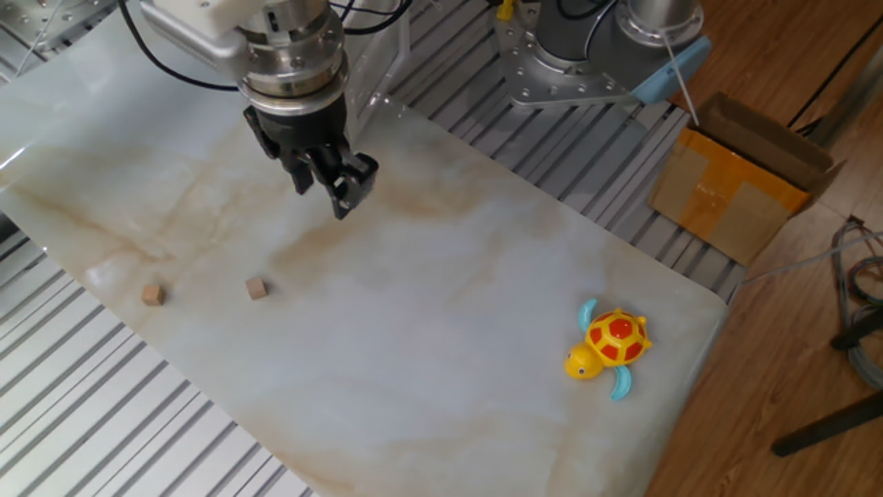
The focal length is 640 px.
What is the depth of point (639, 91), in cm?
89.4
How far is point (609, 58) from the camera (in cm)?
90.3
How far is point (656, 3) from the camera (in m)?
0.782
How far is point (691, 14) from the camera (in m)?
0.794
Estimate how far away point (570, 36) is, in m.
0.940
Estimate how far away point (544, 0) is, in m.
0.952
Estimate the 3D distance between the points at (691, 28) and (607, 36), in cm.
11.5
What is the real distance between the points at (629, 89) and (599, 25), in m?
0.099
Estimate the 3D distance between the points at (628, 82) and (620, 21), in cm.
8.9
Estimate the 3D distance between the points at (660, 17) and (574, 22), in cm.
15.3
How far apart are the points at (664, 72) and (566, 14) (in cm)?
17.2
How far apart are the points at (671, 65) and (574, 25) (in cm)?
15.8
